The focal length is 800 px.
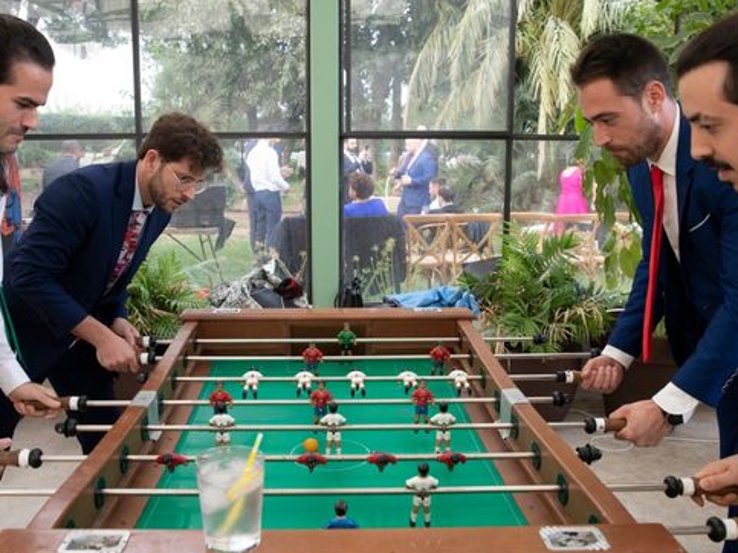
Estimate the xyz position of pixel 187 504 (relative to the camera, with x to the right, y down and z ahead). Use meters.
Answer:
(-0.39, 0.48, 1.69)

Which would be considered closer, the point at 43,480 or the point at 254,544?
the point at 254,544

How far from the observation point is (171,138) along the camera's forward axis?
2.39 metres

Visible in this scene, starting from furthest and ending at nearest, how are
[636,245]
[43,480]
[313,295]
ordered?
1. [313,295]
2. [636,245]
3. [43,480]

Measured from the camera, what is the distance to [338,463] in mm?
1924

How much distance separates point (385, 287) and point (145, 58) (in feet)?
6.60

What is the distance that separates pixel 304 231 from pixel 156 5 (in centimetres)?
159

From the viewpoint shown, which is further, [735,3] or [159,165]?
[735,3]

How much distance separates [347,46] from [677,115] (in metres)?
3.08

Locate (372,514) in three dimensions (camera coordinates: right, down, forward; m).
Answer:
(0.01, 0.50, 1.68)

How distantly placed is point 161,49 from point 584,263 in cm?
287

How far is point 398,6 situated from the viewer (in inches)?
188

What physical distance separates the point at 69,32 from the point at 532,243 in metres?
2.98

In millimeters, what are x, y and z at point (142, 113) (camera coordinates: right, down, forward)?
(-1356, -975, 4776)

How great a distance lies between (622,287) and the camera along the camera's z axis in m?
5.04

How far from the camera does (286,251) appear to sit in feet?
16.3

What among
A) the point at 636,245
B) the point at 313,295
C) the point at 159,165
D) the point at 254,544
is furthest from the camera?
the point at 313,295

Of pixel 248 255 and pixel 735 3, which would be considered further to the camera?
pixel 248 255

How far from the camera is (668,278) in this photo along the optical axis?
215cm

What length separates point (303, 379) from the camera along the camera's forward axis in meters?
2.19

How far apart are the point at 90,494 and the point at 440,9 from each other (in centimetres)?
398

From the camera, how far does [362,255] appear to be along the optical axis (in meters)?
5.04

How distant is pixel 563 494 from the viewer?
1576 mm
